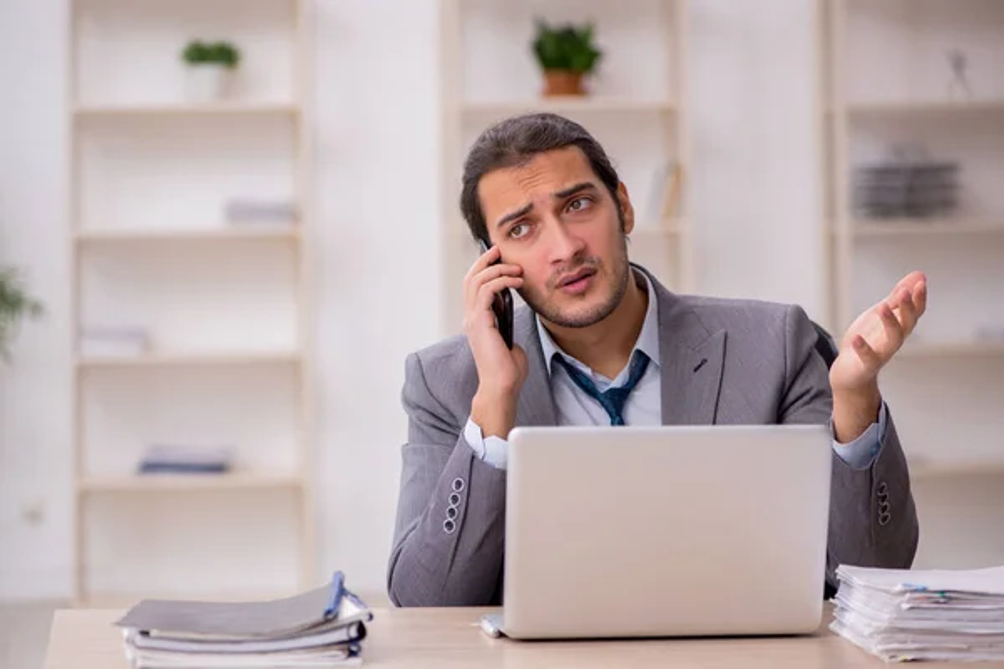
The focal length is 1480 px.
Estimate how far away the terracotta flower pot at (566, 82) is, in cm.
516.8
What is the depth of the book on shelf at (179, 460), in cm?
510.5
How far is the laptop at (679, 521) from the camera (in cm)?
161.4
